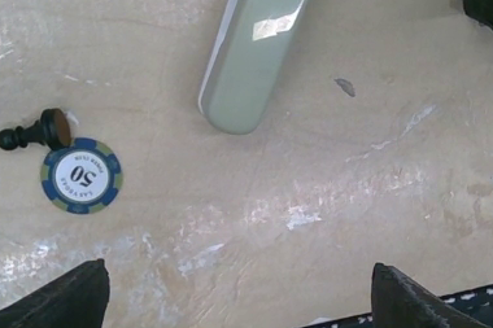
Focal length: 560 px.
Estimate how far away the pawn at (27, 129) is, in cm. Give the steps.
Real span ~ 3.2 cm
Opposite edges: (1, 129), (69, 129)
Span in pixels = 69 - 1 = 68 px
Distance from the camera = focal length * real span / span in pixels = 560 * 3.2 / 68 = 26.4 cm
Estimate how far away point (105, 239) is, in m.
0.297
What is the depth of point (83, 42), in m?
0.274
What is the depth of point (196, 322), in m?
0.321
